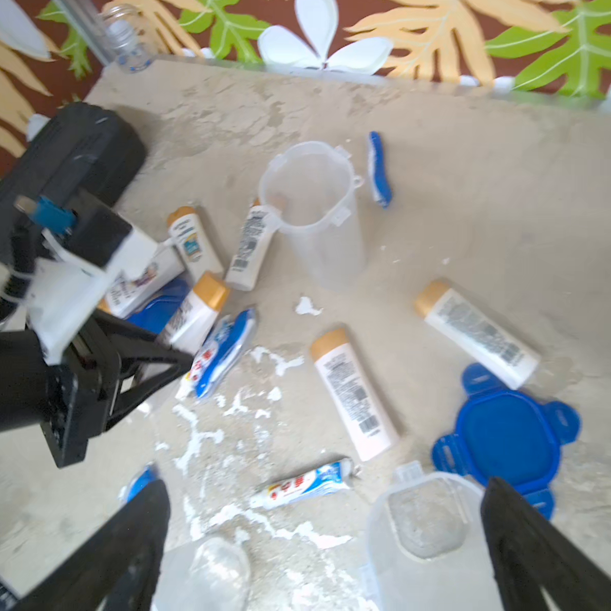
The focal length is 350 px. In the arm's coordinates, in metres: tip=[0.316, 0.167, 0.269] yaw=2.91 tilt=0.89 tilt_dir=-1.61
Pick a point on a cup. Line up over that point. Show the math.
Cup: at (424, 515)
Where the gripper would land: (387, 474)
Gap right in the picture ≈ 0.032 m
Gap up in the picture ≈ -0.031 m
Picture right, in the arm's axes = (cos(yaw), sin(yaw)) = (cos(2.91), sin(2.91)) = (-0.973, 0.230)
Picture up, in the arm's axes = (-sin(yaw), cos(yaw)) = (-0.230, -0.973)
Move = gap right × picture right + gap up × picture up = 0.032 × (-0.973, 0.230) + (-0.031) × (-0.230, -0.973) = (-0.024, 0.038) m
Target = tip + move = (0.316, 0.167) + (-0.024, 0.038) = (0.292, 0.205) m
Distance to move = √((-0.024)² + 0.038²) = 0.045 m
Lined up to begin with (within 0.02 m)? 0.045 ≥ 0.02, so no
